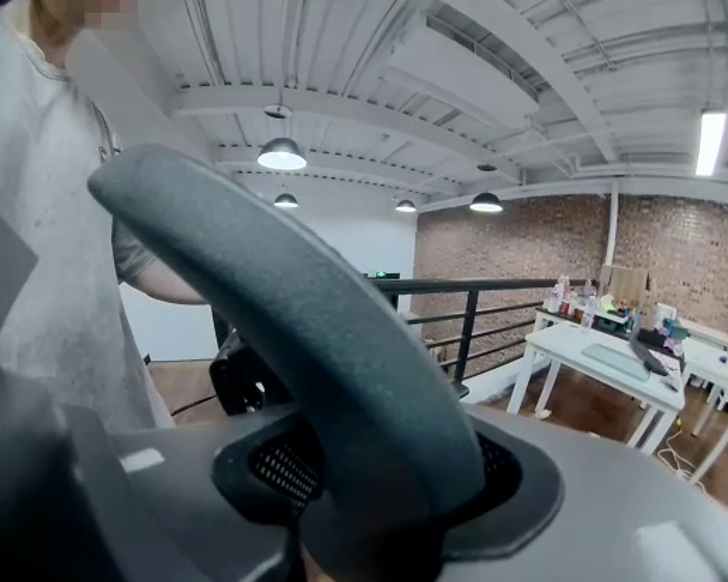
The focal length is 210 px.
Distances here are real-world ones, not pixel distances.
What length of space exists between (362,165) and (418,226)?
342.3 cm

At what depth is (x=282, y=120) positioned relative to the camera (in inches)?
102.68

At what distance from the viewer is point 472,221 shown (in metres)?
4.68

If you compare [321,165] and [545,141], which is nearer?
[545,141]

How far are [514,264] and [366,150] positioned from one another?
3.65m

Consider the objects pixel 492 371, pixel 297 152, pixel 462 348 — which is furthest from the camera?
pixel 297 152

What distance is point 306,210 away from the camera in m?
5.59

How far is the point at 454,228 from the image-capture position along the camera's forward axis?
17.414ft

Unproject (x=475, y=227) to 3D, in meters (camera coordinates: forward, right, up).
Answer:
(4.611, 2.646, 1.562)

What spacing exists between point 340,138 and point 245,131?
1.56 metres

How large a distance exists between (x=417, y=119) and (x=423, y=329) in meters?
5.84

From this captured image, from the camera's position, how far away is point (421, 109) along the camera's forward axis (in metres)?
2.17

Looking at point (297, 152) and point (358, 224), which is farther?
point (358, 224)

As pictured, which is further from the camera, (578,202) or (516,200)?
(516,200)

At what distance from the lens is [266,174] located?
16.507 ft

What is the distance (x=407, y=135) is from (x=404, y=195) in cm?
395.9

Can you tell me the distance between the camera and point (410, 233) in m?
6.74

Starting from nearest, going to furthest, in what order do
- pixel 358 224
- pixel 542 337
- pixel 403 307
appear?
pixel 542 337 → pixel 358 224 → pixel 403 307

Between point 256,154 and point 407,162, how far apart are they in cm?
299.1

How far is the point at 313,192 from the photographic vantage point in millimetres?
5529

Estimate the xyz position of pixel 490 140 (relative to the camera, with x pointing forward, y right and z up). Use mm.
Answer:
(2546, 1870, 2355)

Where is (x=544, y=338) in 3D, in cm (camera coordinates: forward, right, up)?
(84.1, 90.8, -23.8)

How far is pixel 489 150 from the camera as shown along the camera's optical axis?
9.261ft
